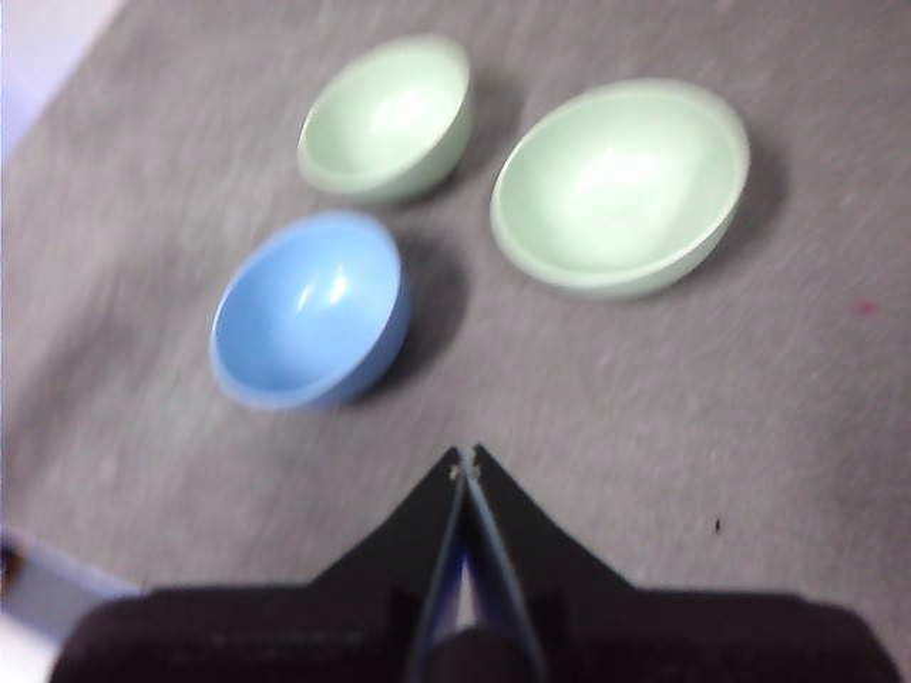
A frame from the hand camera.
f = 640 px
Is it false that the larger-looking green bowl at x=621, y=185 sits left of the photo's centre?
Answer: yes
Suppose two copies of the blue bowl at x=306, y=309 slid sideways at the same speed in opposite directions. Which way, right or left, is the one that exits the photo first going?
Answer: left
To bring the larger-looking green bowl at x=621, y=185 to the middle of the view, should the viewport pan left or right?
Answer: right
